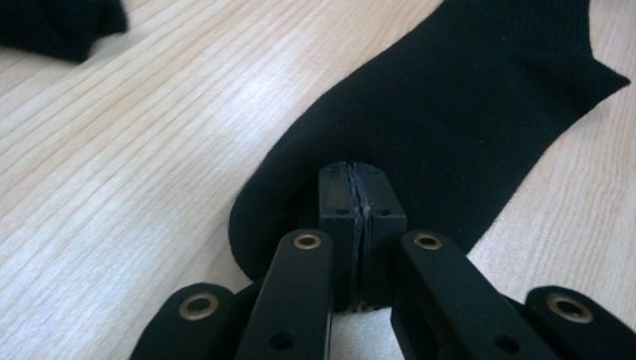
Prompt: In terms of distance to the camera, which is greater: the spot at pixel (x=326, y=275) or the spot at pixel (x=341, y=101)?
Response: the spot at pixel (x=341, y=101)

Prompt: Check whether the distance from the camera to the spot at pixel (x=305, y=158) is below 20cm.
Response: yes

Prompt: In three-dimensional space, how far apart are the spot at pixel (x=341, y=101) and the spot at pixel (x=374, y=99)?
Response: 1.2cm

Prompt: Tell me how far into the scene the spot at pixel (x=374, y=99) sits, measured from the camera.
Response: 11.8cm

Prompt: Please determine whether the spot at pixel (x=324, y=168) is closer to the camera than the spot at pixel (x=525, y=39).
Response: yes

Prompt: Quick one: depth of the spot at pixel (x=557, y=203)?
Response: 12.8cm

